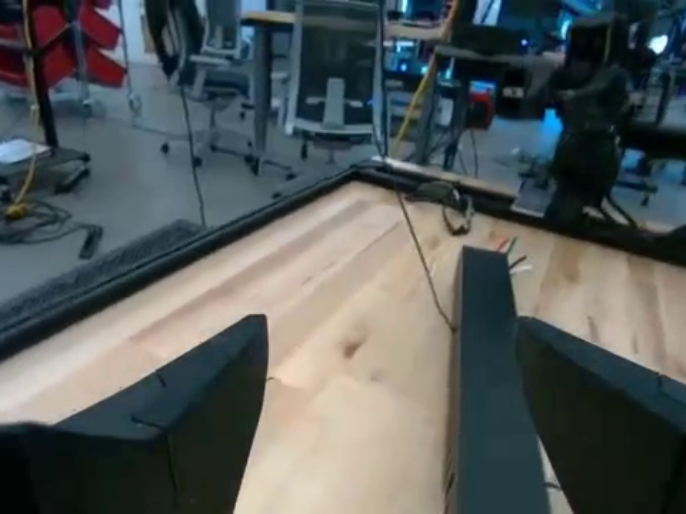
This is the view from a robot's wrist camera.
Euclidean distance, fingertips → the bar at <486, 359> in centimetres? Format: JSON
=> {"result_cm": 26.7}
